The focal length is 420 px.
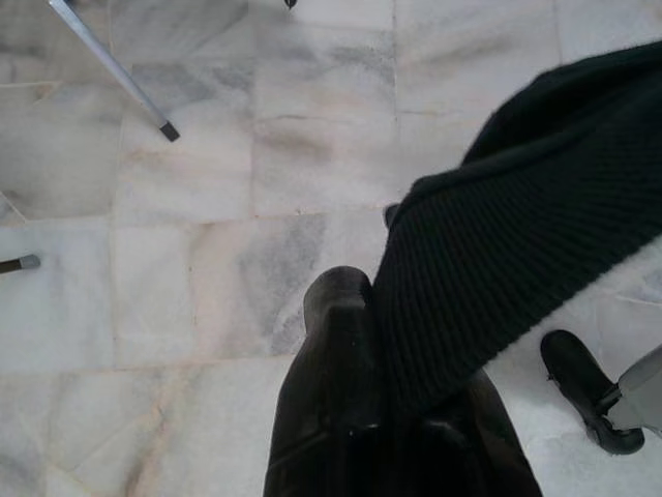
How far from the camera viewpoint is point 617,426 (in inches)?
22.02

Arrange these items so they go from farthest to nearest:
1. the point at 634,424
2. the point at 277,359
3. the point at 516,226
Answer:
the point at 277,359 → the point at 634,424 → the point at 516,226

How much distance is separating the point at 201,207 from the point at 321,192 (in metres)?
0.229

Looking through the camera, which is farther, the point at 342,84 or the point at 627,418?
the point at 342,84

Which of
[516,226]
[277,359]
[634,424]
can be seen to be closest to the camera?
[516,226]

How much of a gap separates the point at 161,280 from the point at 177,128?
0.306 metres

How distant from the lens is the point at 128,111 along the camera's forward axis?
0.861 metres

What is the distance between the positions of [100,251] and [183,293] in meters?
0.186

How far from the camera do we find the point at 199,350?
0.742 m

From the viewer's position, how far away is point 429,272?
67 mm

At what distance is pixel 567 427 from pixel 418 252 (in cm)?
73.1

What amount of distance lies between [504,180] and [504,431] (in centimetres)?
3.8

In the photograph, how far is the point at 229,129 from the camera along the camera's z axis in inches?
32.73

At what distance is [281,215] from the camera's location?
0.782m

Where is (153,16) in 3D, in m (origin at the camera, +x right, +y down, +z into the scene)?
(-0.389, -0.510, 0.917)

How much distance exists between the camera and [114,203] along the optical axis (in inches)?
32.08

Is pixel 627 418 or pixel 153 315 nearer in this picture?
pixel 627 418

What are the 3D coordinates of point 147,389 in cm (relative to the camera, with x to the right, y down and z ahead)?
(-32.2, 24.5, 73.4)

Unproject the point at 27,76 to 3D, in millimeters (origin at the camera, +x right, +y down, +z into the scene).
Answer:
(-653, -372, 904)

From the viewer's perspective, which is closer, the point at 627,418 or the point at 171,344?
the point at 627,418

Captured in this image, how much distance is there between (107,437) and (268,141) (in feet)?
1.977

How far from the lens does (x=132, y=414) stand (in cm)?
72.8

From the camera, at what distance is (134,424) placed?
72.5 centimetres
